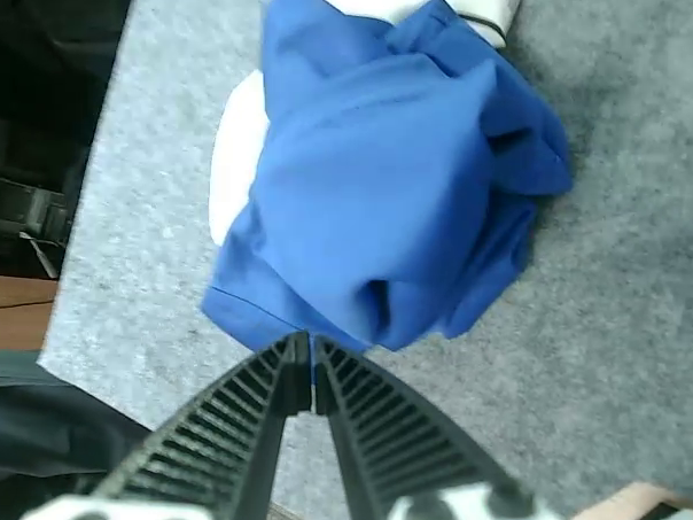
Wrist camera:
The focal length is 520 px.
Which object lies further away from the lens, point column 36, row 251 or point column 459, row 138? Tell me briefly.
Point column 36, row 251 is the more distant one.
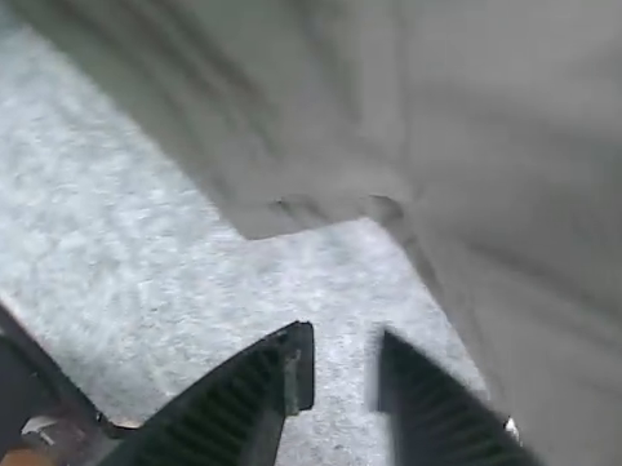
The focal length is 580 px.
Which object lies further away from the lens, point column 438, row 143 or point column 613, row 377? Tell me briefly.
Point column 613, row 377 is the more distant one.
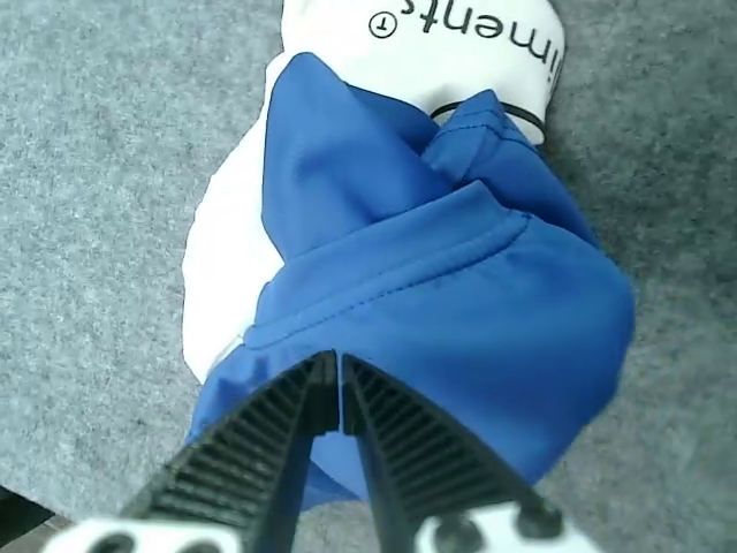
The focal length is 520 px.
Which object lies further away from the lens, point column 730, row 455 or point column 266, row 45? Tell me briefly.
Point column 266, row 45 is the more distant one.
